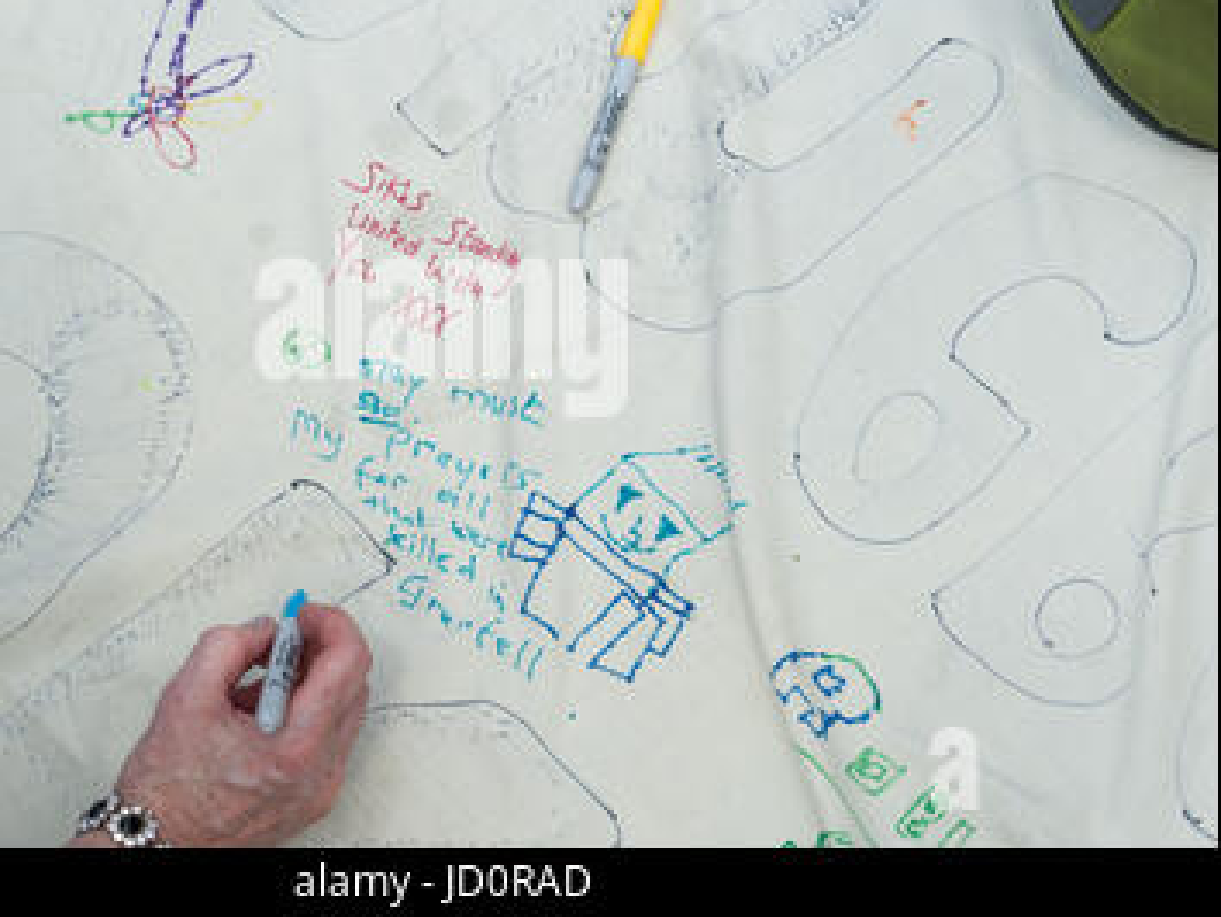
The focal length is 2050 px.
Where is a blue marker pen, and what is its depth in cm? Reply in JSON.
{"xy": [281, 670], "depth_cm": 106.0}
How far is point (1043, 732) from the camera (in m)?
1.04
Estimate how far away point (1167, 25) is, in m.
1.05
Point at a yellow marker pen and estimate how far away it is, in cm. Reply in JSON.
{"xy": [619, 91], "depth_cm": 115.8}
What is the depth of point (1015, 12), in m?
1.14
